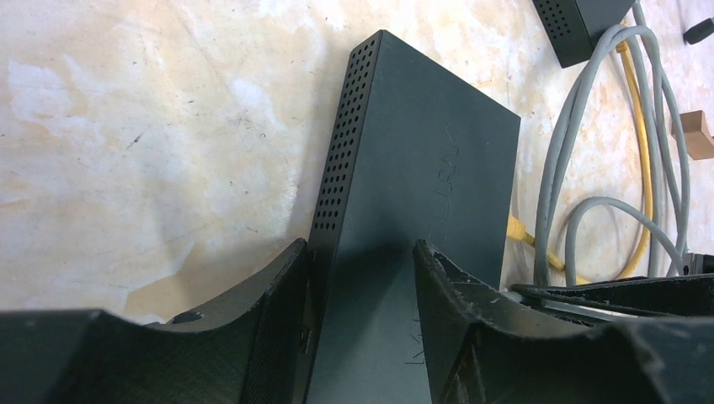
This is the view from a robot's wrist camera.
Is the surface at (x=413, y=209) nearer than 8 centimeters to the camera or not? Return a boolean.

false

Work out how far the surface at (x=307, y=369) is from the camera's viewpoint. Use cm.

~12.7 centimeters

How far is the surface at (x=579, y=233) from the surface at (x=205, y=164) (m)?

~0.274 meters

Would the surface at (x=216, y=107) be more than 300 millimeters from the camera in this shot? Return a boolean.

false

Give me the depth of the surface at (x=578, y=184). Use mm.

~285 millimeters

